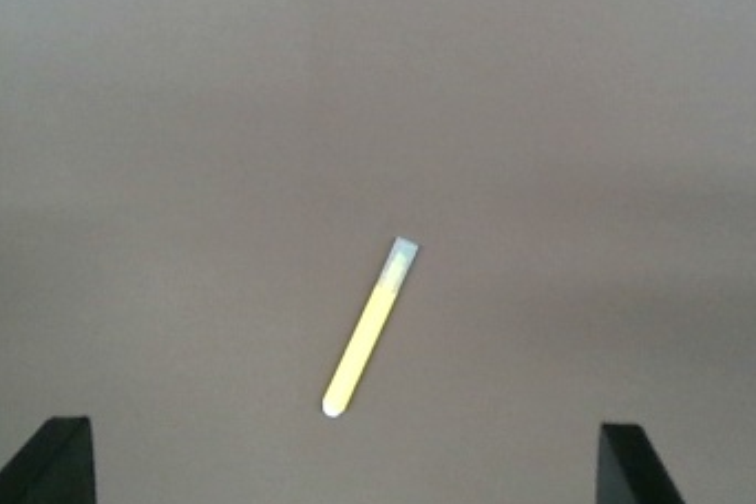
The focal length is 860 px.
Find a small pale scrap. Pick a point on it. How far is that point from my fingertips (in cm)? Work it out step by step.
Where the fingertips would meet: at (356, 443), depth ≈ 16.4 cm
Small pale scrap: at (403, 250), depth ≈ 57.0 cm
Forward = object depth - fingertip depth = 57.0 - 16.4 = 40.6 cm
Right of the fingertips ≈ 0.5 cm
Down from the fingertips ≈ 2.0 cm
Total distance = √(forward² + right² + down²) = √(40.6² + 0.5² + 2.0²) = 40.7 cm
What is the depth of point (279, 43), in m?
0.550
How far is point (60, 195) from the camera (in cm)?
56.4
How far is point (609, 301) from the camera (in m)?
0.578
